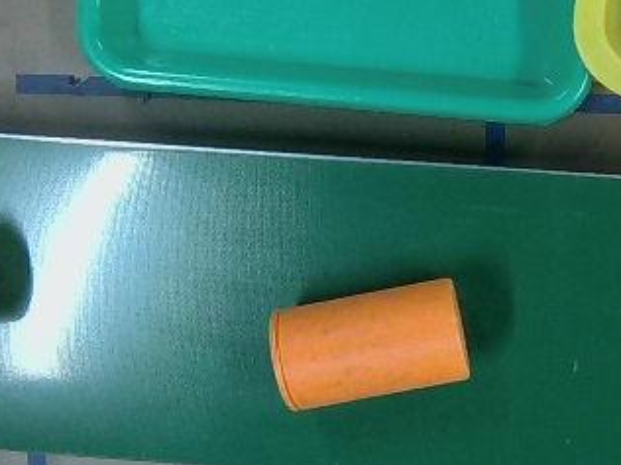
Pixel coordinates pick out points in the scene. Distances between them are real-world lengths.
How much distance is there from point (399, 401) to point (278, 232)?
0.316 ft

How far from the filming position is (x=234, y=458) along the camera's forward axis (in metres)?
0.434

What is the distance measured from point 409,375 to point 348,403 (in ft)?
0.147

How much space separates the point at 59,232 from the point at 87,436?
9.7 centimetres

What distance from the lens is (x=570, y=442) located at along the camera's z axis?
1.336 feet

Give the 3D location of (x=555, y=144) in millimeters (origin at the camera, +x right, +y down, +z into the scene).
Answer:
(125, -46, 462)

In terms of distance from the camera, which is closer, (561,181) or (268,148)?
(561,181)

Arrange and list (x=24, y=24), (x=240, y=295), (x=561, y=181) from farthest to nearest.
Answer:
(x=24, y=24) > (x=240, y=295) > (x=561, y=181)

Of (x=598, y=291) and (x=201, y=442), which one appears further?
(x=201, y=442)

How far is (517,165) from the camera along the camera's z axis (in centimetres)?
46.6

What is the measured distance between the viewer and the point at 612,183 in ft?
1.296

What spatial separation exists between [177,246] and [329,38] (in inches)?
5.24

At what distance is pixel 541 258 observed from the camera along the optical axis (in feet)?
1.324

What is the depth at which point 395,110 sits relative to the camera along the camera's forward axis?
45.0cm

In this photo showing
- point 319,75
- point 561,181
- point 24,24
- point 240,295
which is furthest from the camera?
point 24,24

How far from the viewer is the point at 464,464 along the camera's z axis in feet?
1.367

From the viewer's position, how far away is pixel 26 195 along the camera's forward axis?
1.440ft

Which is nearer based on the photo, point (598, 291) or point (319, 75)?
point (598, 291)

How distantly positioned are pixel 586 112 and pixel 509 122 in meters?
0.046

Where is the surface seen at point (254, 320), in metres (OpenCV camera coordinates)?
(-0.026, 0.041, 0.428)

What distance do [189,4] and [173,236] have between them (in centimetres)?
12.8

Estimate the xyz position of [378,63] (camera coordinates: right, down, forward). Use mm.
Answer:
(35, -85, 471)

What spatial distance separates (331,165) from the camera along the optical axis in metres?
0.415
